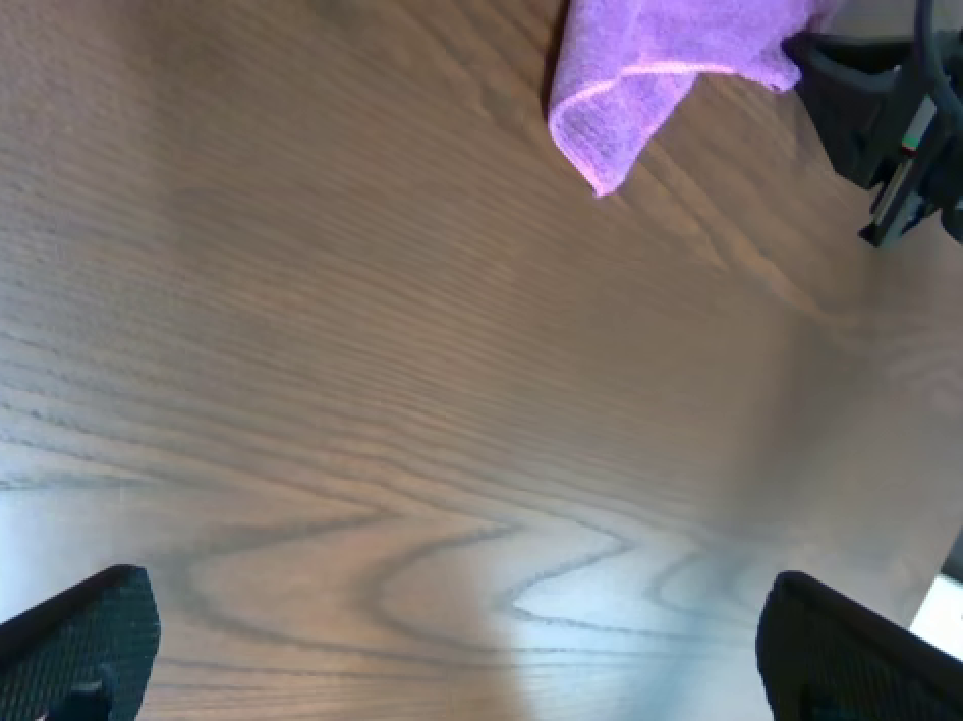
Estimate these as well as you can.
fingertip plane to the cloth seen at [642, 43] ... 245 millimeters.
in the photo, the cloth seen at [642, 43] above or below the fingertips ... Above.
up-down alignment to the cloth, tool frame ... 73 millimeters up.
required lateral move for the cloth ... Right.
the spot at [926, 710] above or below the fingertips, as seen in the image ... Below.
